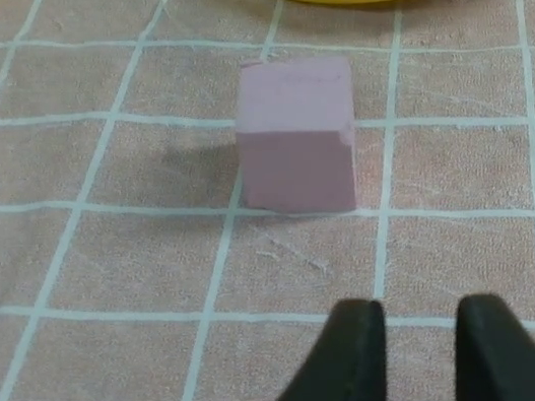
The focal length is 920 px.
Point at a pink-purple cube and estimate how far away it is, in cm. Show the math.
Pixel: (293, 92)
Edges: (292, 60), (298, 213)
Span in pixels = sqrt((298 - 292)**2 + (213 - 60)**2) = 153 px
True span ~ 4.8 cm
Depth = focal length * true span / span in pixels = 920 * 4.8 / 153 = 28.9 cm
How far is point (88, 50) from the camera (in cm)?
35.7
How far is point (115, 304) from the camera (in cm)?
27.0
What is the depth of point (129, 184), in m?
0.305
